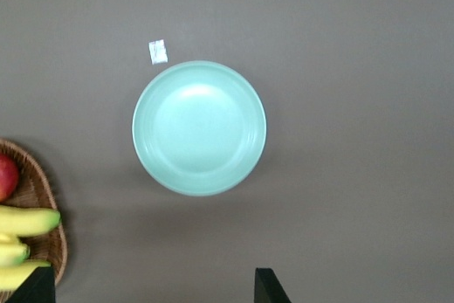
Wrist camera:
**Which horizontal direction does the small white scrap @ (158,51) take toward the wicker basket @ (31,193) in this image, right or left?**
left

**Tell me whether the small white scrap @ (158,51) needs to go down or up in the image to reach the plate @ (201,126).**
down

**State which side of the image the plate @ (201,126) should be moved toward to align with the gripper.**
left

